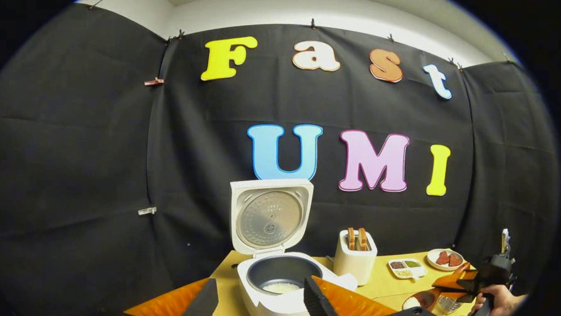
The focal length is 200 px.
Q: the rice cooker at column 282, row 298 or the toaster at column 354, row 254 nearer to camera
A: The rice cooker, by the look of it.
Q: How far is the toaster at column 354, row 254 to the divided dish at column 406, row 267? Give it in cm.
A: 32.8 cm
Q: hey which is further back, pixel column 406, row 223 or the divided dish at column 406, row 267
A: pixel column 406, row 223
